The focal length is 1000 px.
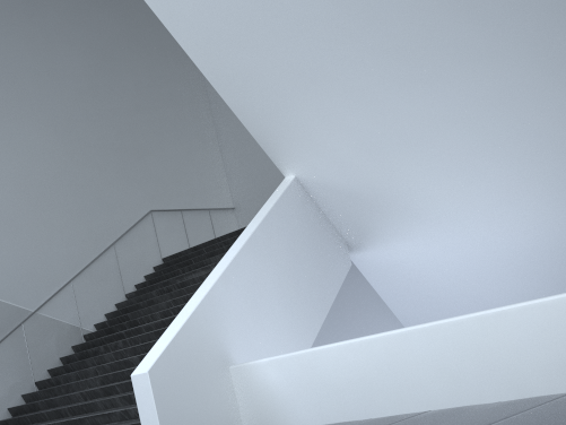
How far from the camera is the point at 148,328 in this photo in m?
17.2

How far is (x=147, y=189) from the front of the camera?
22.3 m

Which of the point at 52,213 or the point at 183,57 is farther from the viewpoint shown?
the point at 183,57

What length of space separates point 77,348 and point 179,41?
7537 millimetres

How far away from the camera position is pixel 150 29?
24.1 metres

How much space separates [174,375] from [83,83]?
38.8ft

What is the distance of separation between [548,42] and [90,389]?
28.1 ft

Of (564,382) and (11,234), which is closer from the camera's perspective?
(564,382)

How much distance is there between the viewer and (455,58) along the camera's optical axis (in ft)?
38.2

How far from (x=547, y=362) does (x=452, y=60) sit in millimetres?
4099

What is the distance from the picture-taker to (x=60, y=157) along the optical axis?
20.2m

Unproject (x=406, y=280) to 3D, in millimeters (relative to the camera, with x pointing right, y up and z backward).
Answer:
(2146, -1194, -17815)

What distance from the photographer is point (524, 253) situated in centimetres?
1512

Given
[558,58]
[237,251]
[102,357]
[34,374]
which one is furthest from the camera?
[34,374]

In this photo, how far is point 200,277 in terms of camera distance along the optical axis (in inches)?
720

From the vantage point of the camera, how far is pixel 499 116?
1232 cm

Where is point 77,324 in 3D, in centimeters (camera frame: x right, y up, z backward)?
(-400, -219, -1933)

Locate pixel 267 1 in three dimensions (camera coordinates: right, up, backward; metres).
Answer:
(-0.20, 2.57, -12.17)

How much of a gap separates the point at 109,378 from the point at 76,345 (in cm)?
354

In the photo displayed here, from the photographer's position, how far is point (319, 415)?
11.1 m

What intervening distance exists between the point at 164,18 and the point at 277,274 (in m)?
3.91

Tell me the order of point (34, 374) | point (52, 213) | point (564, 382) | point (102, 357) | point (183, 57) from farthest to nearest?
point (183, 57)
point (52, 213)
point (34, 374)
point (102, 357)
point (564, 382)
